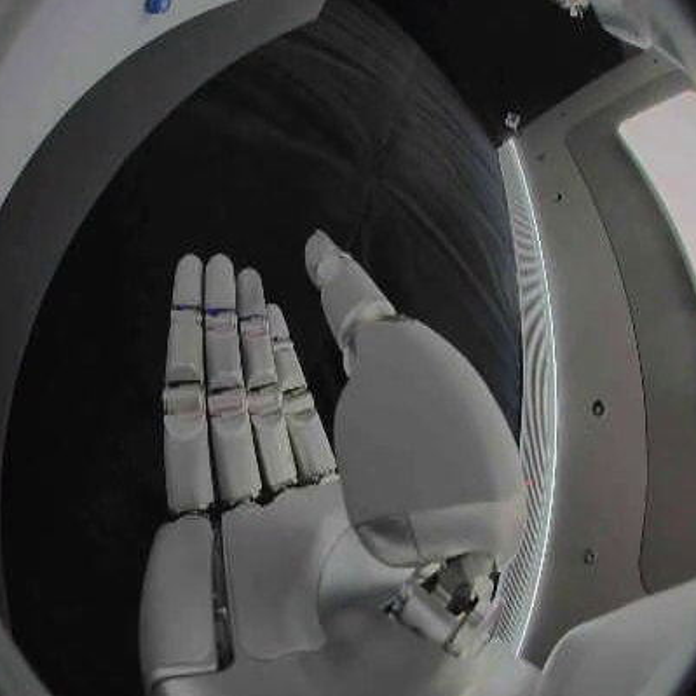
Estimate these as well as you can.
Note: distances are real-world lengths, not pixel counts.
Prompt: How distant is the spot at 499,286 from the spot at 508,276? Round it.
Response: approx. 9 inches

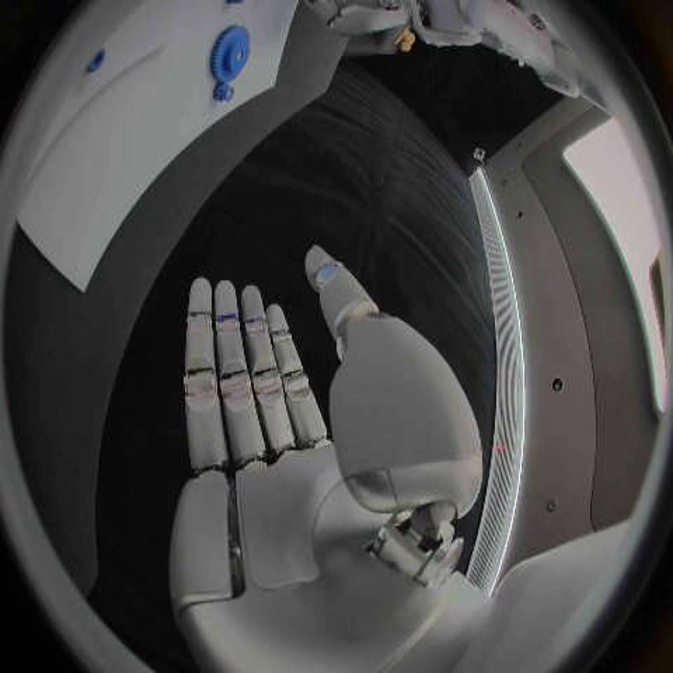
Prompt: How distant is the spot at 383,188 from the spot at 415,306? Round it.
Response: approx. 23 inches

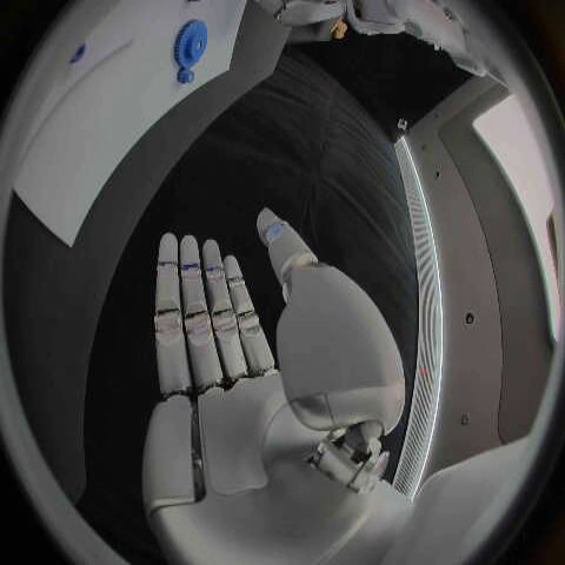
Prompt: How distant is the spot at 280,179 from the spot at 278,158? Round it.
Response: approx. 5 inches

